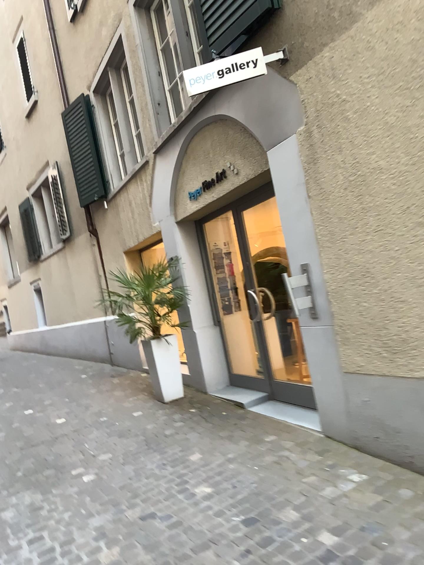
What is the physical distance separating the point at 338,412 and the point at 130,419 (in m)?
2.29

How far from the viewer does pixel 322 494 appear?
269 cm

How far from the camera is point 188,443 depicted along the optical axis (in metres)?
3.85

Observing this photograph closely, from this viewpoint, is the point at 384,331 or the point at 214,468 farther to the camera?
the point at 214,468

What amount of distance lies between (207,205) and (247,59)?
160cm

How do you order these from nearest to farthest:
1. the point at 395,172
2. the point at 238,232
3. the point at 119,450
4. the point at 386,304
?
the point at 395,172 → the point at 386,304 → the point at 119,450 → the point at 238,232

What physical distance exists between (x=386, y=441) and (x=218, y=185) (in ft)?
8.42

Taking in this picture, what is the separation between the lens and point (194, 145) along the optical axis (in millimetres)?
4805

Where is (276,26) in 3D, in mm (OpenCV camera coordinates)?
(431, -1735, 3236)

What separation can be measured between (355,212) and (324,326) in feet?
2.89

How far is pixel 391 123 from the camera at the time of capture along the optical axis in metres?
2.53

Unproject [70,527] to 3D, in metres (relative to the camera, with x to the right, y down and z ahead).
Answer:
(-0.85, 1.47, 2.83)

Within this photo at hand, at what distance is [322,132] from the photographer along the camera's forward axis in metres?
3.01

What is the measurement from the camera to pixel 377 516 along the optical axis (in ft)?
7.87

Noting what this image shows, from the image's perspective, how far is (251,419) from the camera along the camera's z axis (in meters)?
4.18

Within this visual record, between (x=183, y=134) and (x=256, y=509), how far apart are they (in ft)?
11.7

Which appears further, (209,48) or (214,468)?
(209,48)

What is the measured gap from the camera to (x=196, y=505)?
9.22 ft

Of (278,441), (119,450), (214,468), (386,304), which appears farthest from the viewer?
(119,450)

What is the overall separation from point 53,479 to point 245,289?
7.75 feet

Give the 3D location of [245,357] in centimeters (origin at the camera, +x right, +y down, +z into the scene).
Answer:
(34, 80, 497)

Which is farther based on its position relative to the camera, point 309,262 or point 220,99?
point 220,99

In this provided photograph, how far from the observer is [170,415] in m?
4.74
